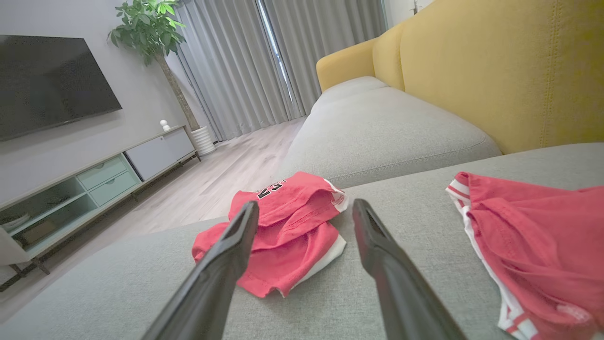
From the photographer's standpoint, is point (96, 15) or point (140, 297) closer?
point (140, 297)

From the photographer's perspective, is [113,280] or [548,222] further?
[113,280]

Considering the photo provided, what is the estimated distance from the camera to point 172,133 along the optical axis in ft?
8.661

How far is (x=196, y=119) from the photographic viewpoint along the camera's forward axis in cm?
340.2

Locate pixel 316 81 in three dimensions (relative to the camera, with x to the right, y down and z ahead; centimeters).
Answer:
(20.4, -155.2, 336.2)

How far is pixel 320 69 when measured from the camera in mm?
2582

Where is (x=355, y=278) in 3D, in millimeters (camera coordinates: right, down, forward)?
(49, 83, 214)

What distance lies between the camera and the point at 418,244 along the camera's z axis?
227 millimetres

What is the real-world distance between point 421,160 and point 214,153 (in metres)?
3.075

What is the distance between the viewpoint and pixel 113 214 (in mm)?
2124

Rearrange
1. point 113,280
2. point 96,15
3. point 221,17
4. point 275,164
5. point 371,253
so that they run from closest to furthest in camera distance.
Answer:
1. point 371,253
2. point 113,280
3. point 275,164
4. point 96,15
5. point 221,17

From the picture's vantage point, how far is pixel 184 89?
339.7cm

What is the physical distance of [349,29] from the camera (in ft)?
9.879

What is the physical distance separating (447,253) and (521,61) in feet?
1.466

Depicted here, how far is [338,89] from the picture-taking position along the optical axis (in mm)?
2065

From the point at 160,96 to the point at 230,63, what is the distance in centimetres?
110.6

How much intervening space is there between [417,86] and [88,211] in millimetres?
2446

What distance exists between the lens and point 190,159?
10.533 feet

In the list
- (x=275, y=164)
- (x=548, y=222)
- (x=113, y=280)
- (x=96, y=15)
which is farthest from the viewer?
(x=96, y=15)

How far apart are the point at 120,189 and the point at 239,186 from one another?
1.135 m

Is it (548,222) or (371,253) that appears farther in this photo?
(548,222)

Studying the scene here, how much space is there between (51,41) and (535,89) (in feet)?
10.329

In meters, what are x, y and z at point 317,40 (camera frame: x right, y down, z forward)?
(0.204, -2.016, 3.125)
